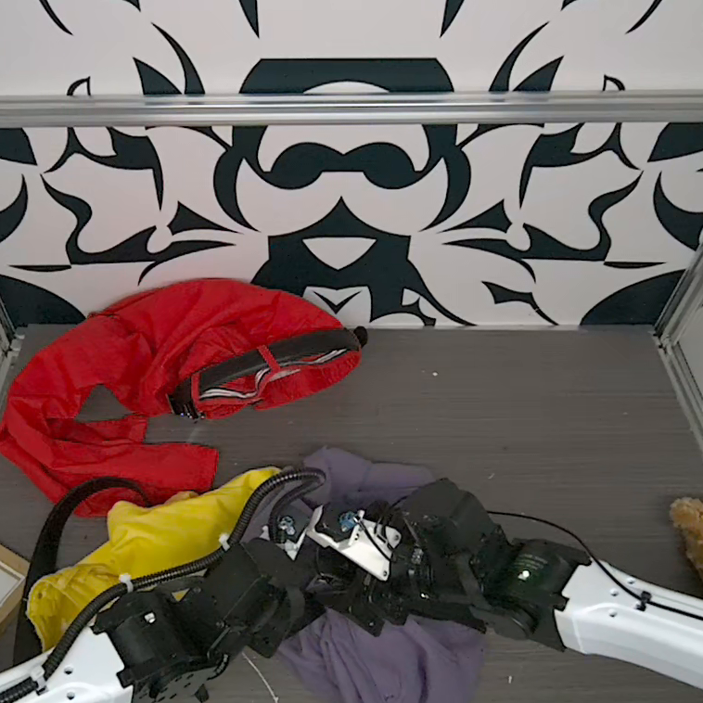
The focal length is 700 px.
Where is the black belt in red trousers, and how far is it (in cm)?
(185, 401), 103.7 cm
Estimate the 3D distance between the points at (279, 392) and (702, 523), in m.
0.62
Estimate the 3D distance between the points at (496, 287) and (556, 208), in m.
0.17
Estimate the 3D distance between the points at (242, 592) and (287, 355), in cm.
50.0
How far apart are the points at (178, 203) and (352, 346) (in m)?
0.35
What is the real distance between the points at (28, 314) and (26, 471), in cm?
37.9
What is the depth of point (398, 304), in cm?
123.1
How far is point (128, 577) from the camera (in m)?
0.59
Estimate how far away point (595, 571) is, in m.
0.57
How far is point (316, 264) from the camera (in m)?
1.16
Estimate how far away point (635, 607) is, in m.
0.53
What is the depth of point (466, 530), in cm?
60.2
